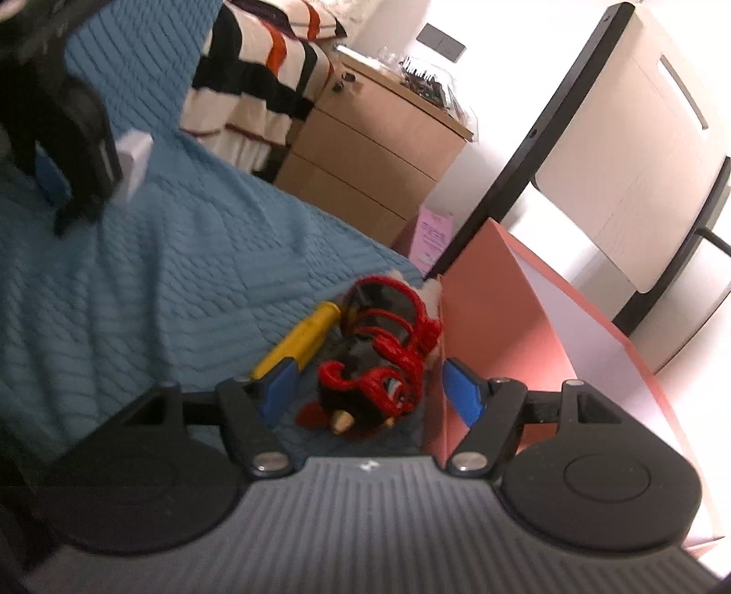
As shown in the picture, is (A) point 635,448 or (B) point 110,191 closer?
(A) point 635,448

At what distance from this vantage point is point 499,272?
26.2cm

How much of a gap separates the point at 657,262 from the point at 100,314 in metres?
0.648

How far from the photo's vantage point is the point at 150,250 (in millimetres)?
213

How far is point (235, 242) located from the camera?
0.277m

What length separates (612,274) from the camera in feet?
1.847

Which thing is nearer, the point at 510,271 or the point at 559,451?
the point at 559,451

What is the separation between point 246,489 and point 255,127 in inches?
29.26

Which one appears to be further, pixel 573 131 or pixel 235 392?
pixel 573 131

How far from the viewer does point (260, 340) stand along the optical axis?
0.705 ft

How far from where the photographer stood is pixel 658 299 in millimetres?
401

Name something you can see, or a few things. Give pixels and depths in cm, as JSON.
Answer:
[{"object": "salmon-pink box", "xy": [494, 320], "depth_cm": 22.7}, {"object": "wooden drawer cabinet", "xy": [375, 160], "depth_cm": 90.6}, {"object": "yellow-handled screwdriver", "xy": [297, 343], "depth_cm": 21.0}, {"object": "striped cloth", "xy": [265, 69], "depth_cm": 56.8}]

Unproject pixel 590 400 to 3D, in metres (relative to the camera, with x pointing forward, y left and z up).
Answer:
(0.075, -0.060, -0.032)

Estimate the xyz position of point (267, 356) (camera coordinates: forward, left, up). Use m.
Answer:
(0.199, 0.065, -0.044)

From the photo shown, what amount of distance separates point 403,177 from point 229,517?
954mm

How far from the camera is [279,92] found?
0.699 metres

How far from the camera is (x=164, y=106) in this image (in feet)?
0.972

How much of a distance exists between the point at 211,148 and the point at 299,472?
698 millimetres
